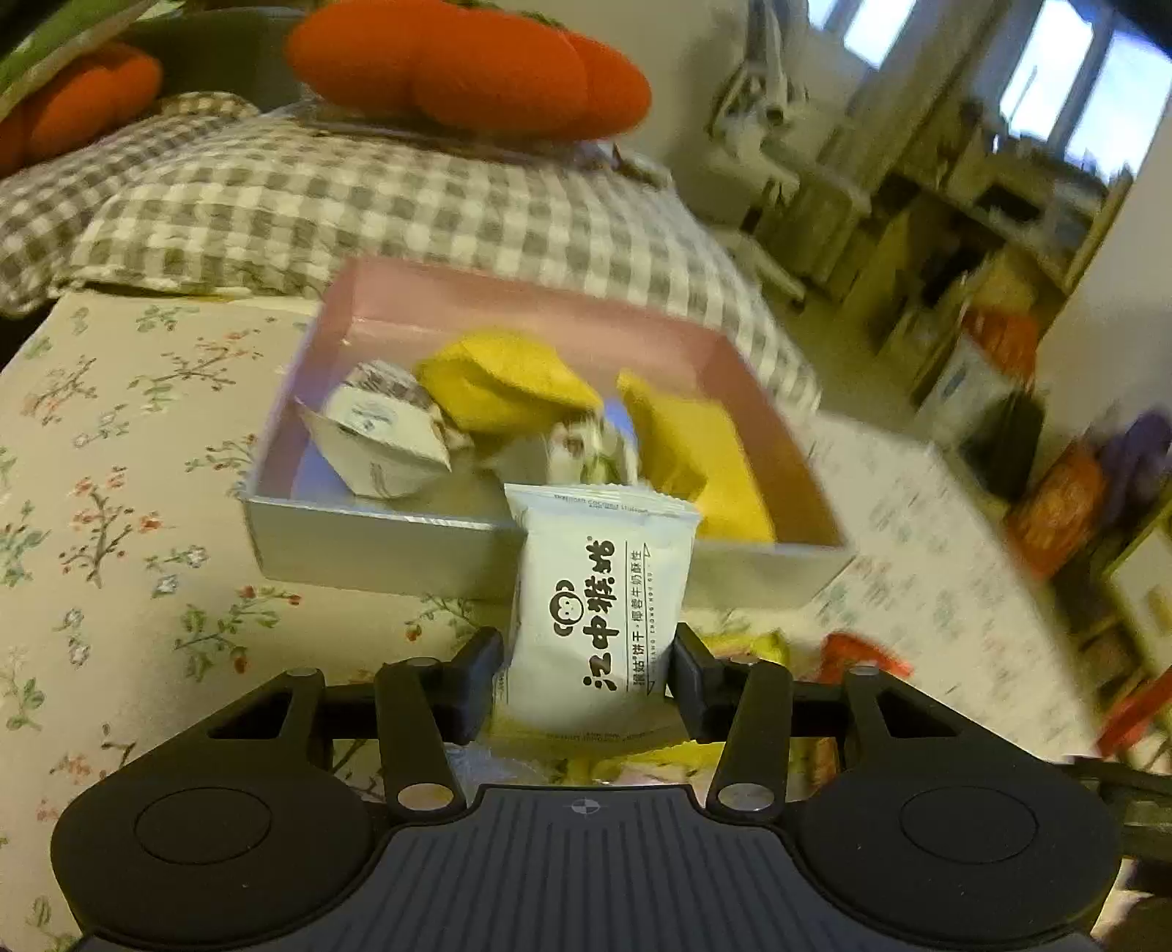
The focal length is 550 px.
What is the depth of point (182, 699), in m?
0.14
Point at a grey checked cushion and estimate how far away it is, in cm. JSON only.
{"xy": [262, 209], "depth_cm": 26.3}
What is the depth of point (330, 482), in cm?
21.8
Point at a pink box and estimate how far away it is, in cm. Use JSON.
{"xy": [453, 543], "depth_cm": 18.0}
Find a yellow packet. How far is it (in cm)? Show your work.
Location: (498, 381)
Endpoints: (465, 432), (551, 347)
Apparent span = √((551 − 465)² + (432 − 347)²) = 121 px
Actual span ≈ 4.8 cm
Depth = focal length × actual span ÷ apparent span = 550 × 4.8 ÷ 121 = 21.8 cm
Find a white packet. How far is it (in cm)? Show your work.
Location: (608, 553)
Endpoints: (585, 752), (603, 486)
Apparent span = √((603 − 585)² + (752 − 486)²) = 267 px
Actual span ≈ 7.2 cm
Depth = focal length × actual span ÷ apparent span = 550 × 7.2 ÷ 267 = 14.8 cm
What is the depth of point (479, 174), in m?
0.35
